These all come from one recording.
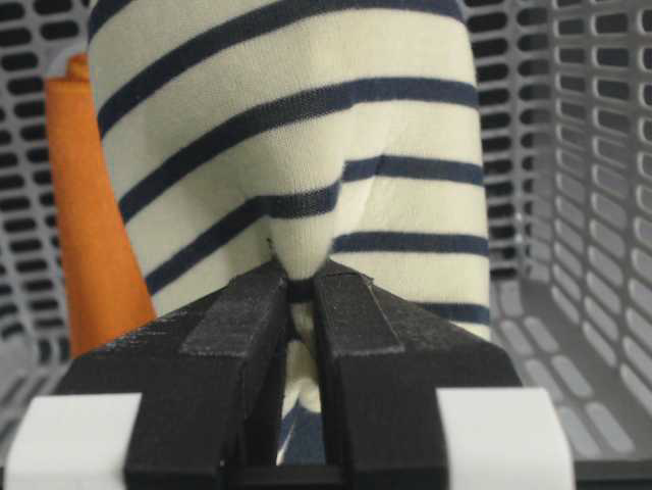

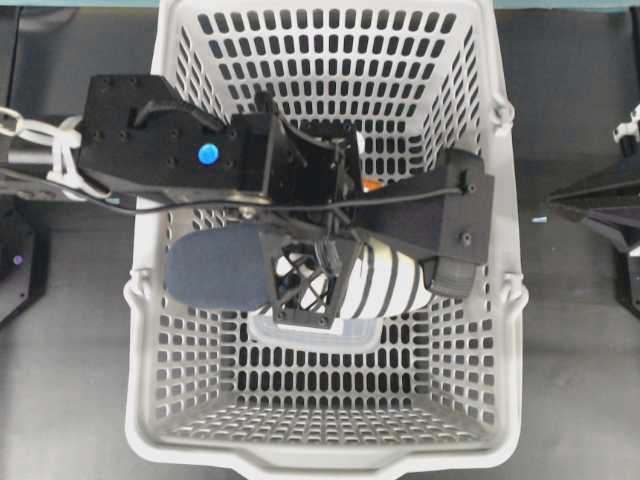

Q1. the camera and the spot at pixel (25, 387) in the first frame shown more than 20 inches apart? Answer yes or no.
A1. no

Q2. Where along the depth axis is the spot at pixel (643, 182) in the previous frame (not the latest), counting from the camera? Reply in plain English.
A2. Roughly 12.2 inches from the viewpoint.

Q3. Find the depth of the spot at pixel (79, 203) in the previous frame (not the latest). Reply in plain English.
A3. Around 12.4 inches.

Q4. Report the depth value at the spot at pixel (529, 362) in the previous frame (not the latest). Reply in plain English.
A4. Approximately 15.1 inches.

